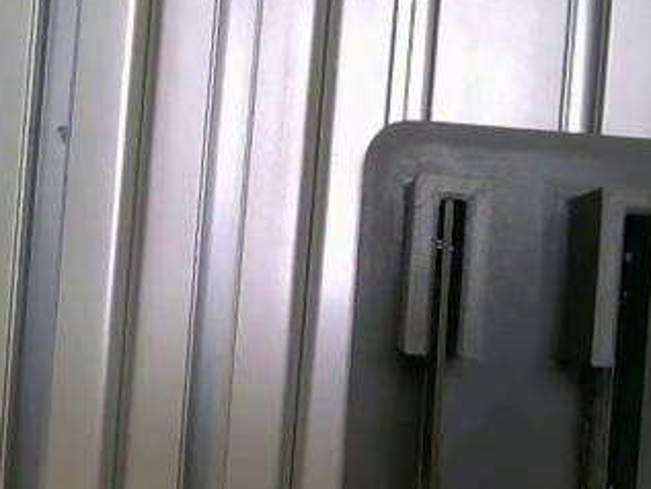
[request] Say the depth of the point at (385, 122). [cm] Answer in JSON.
[reply] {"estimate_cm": 18.6}
[request] is the point at (118, 350) closer than 8 cm to the camera
Answer in JSON.
[reply] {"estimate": false}
[request] depth from camera for the point at (226, 360)
[cm] Answer in JSON.
[reply] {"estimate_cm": 18.5}
[request] What's the camera depth reading for the point at (216, 23) (cm)? Answer in JSON.
[reply] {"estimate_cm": 19.0}
[request] What distance separates the point at (157, 409) from the camera (cm)? Answer in JSON.
[reply] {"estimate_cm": 18.2}
[request] How far back from the lens is the point at (276, 103) (cm)? Answer in JSON.
[reply] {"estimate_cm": 18.7}
[request] What depth does the camera see the point at (541, 146) at (cm)? Answer in JSON.
[reply] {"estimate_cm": 17.8}
